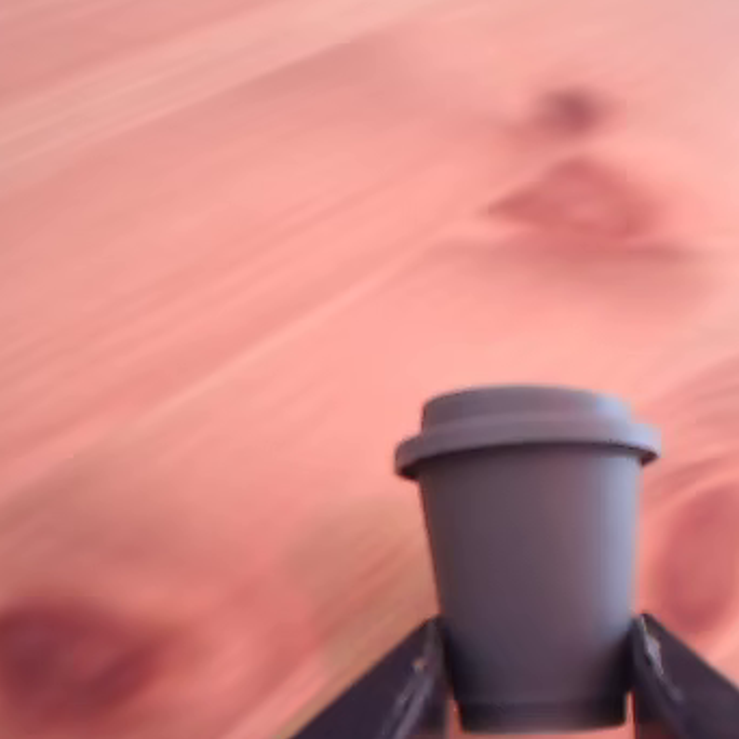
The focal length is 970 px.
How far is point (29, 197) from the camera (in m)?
0.16
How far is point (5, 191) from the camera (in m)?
0.16
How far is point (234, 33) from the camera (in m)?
0.19
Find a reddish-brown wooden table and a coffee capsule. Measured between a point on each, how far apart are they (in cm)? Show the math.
Reddish-brown wooden table: pixel (232, 165), depth ≈ 17.6 cm
Coffee capsule: pixel (530, 556), depth ≈ 11.3 cm
Difference across the image ≈ 8.1 cm
Depth difference = 17.6 - 11.3 = 6.3 cm
Straight-line distance = sqrt(difference across the image^2 + depth difference^2) = sqrt(8.1^2 + 6.3^2) = 10.3 cm
